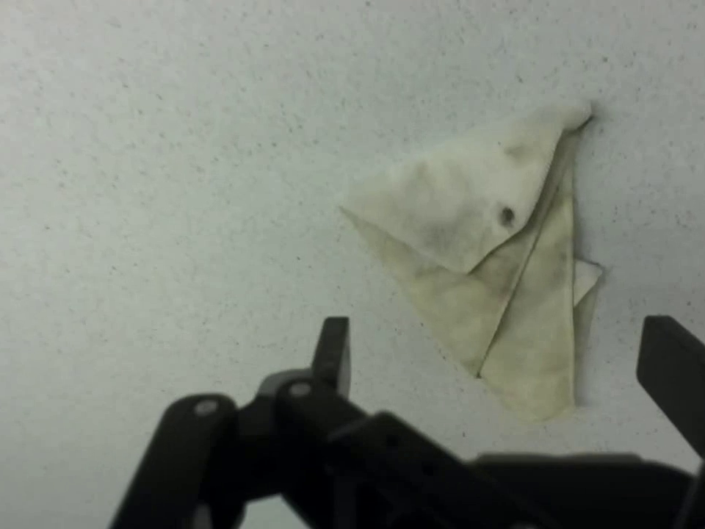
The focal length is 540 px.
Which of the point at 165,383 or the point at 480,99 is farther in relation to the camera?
the point at 165,383

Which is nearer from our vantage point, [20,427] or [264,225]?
[264,225]

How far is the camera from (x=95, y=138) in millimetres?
363

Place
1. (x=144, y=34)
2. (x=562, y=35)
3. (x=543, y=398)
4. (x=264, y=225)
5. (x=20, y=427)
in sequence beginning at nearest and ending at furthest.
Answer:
(x=562, y=35)
(x=144, y=34)
(x=264, y=225)
(x=543, y=398)
(x=20, y=427)

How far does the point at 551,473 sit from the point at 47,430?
0.492 m

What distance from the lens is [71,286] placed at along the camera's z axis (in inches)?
16.23

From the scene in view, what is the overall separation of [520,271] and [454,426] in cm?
14.7

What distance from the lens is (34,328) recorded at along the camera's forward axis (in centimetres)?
43.1

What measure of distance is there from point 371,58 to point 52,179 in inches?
9.07

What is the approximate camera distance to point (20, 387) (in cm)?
45.6

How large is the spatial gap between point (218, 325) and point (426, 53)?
24.5 cm

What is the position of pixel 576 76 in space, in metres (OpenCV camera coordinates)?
(0.132, -0.111, 0.311)

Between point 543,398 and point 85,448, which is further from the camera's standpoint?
point 85,448

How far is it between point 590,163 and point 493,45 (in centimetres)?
9.5

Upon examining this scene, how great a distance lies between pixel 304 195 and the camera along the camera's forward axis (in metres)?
0.362

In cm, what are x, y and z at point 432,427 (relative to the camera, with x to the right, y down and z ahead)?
(6.5, 13.3, 43.4)

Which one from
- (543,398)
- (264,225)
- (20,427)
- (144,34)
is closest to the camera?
(144,34)

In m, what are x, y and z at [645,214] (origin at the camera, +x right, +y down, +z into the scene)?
(0.192, -0.033, 0.341)

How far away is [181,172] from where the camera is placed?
1.200 ft

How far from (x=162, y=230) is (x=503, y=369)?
0.880 ft

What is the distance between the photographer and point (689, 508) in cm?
7.2

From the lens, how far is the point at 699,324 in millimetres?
369

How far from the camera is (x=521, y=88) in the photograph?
31.7cm
